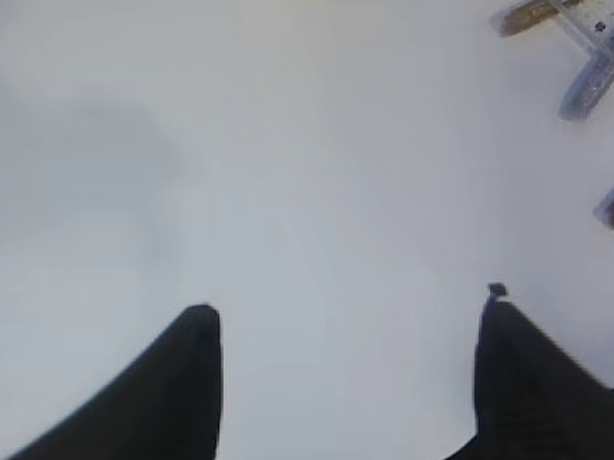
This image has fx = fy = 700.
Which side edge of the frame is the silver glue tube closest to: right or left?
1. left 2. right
2
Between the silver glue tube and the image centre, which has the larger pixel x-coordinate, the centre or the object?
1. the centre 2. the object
2
